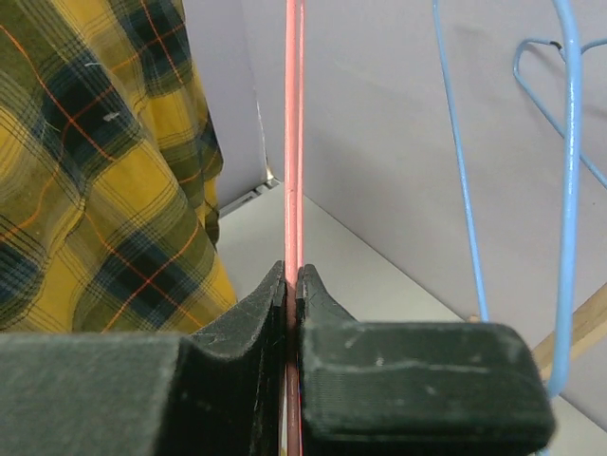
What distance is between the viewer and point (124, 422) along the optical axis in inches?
1.25

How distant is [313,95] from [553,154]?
1.119 feet

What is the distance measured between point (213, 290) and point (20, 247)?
0.18 metres

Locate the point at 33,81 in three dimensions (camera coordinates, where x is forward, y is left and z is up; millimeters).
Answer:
(205, 154, 80)

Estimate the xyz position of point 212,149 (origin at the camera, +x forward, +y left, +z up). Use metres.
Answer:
(0.465, 0.122, 0.094)

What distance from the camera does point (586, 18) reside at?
0.913ft

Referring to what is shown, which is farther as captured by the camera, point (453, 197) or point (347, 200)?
point (347, 200)

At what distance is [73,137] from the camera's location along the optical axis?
239 millimetres

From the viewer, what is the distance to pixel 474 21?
0.34m

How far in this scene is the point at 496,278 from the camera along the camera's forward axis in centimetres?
48.8

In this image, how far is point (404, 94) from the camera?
44.1 cm

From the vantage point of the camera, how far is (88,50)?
0.24 m

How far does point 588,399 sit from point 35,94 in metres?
0.65

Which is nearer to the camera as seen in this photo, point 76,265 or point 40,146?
point 40,146

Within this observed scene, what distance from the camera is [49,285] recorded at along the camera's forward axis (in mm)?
226

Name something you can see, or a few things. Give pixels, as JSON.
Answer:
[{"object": "thin pink wire hanger", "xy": [292, 142]}]

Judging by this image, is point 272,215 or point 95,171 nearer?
point 95,171

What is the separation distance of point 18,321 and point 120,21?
215 millimetres
